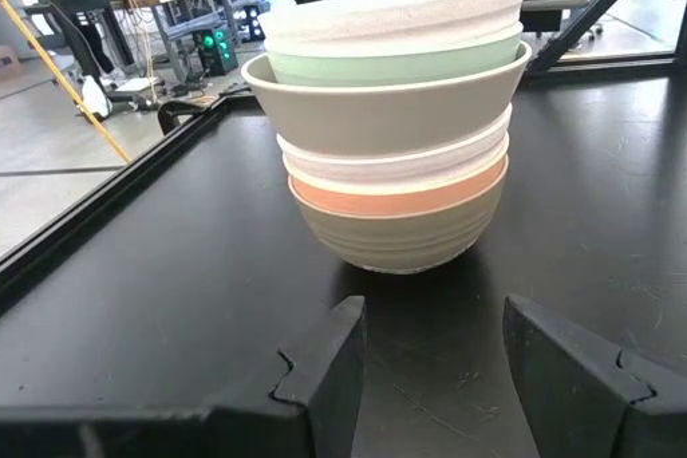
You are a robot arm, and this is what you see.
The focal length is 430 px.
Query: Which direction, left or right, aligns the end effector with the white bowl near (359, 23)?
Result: Left
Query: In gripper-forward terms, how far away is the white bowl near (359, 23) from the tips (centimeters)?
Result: 12.2 cm
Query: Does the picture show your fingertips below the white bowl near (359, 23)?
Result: Yes
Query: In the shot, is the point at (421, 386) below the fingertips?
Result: Yes
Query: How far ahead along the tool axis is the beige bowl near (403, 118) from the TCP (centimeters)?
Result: 12.2 cm
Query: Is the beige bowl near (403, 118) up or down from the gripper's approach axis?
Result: Up
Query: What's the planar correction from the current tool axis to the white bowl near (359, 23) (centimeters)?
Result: Left: 2.8 cm and up: 8.2 cm
